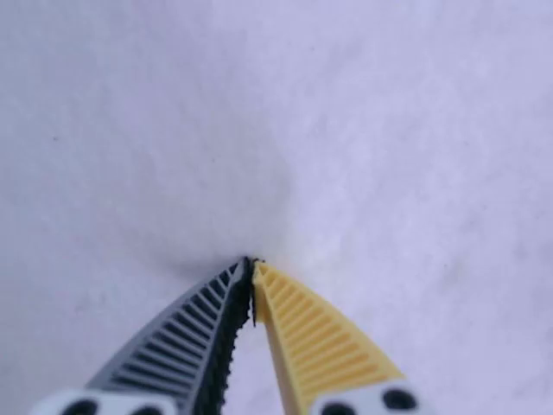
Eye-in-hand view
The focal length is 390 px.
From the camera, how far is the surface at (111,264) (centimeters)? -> It's about 12.3 cm away.
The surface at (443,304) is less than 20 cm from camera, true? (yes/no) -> Yes.
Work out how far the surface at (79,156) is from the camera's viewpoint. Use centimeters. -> I'd say 11.5 cm.
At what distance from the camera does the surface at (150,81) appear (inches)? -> It's roughly 4.4 in from the lens.
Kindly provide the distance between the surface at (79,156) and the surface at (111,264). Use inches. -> Best guess: 1.3 in.
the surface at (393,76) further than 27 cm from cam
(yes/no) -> No.
